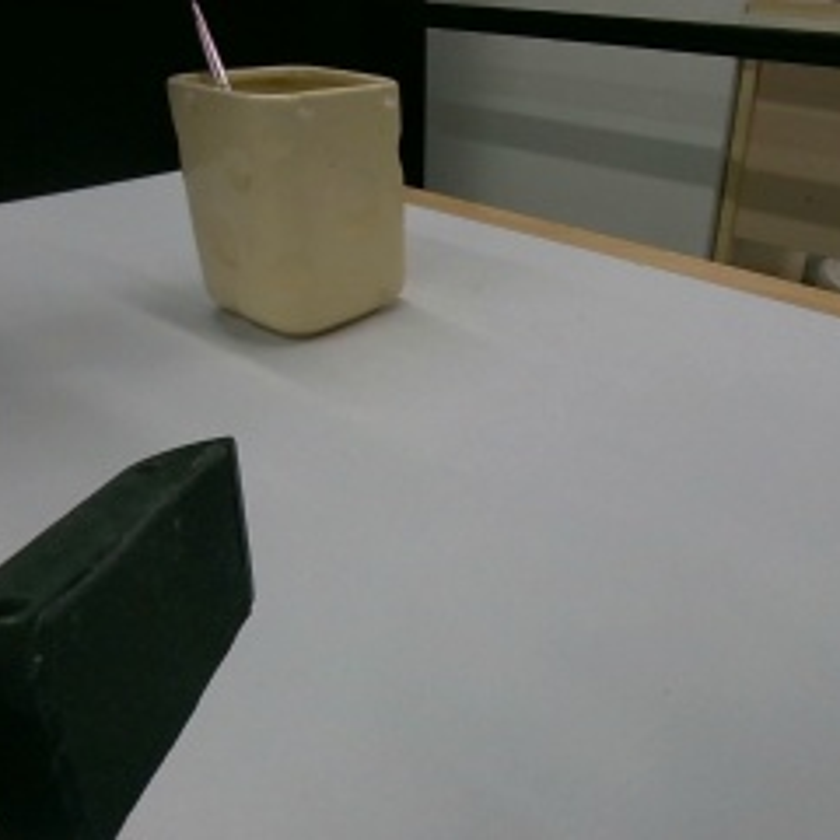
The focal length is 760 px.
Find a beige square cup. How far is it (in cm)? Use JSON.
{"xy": [288, 138], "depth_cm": 31.0}
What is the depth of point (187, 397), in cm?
31.1
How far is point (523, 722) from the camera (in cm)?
18.1
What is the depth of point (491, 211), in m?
0.600
